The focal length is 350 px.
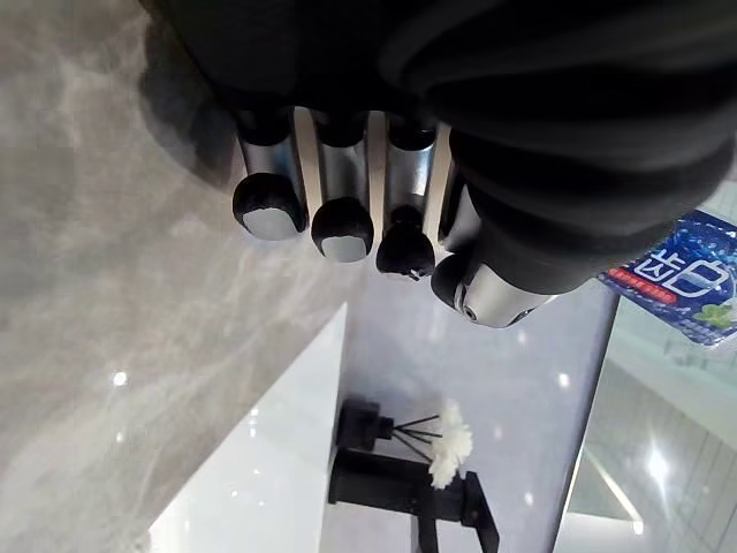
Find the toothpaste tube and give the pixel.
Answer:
(689, 278)

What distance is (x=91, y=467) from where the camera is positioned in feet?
0.266

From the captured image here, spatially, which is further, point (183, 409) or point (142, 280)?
point (183, 409)

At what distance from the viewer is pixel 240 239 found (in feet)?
0.400

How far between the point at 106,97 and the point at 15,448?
0.071 metres

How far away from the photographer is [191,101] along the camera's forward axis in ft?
0.279

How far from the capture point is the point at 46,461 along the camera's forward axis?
7.2 centimetres

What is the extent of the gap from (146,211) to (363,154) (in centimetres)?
6.1

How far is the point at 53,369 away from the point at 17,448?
17 mm

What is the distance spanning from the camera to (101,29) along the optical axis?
0.061 m

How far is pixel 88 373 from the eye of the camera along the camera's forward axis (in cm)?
7.5

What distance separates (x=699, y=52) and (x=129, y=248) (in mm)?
102

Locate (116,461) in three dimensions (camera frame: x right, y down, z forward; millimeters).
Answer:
(-66, 44, 87)

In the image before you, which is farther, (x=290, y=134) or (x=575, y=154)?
(x=290, y=134)

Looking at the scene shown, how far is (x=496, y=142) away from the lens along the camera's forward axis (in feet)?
0.173

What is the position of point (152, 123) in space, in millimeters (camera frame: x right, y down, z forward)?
(-50, -36, 77)

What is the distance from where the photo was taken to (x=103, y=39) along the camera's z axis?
62mm

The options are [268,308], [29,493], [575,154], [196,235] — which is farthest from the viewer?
[268,308]
